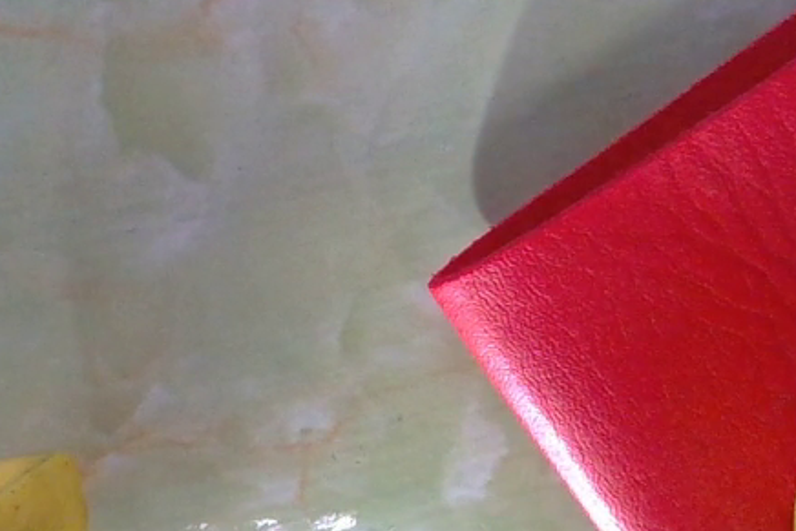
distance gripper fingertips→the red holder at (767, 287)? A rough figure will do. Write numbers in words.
Five centimetres

